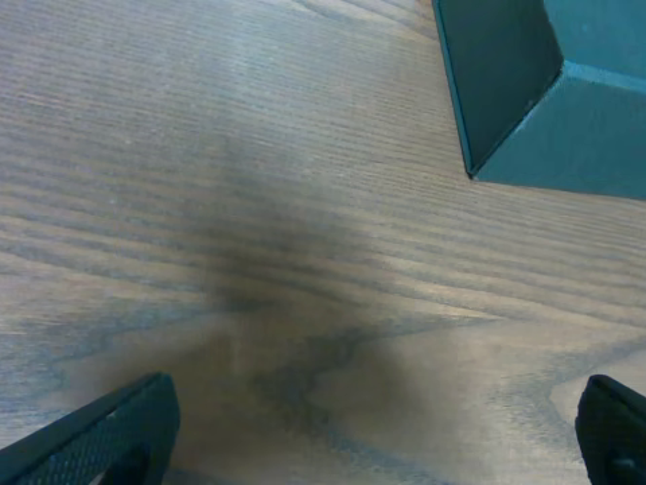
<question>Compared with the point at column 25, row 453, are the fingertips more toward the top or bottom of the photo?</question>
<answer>top</answer>
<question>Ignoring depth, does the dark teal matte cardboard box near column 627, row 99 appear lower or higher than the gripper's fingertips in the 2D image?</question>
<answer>higher</answer>
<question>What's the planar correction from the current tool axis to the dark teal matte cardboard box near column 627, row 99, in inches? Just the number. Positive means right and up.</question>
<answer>+4.5, +1.8</answer>
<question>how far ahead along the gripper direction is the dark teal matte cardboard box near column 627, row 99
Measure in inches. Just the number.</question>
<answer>5.2</answer>
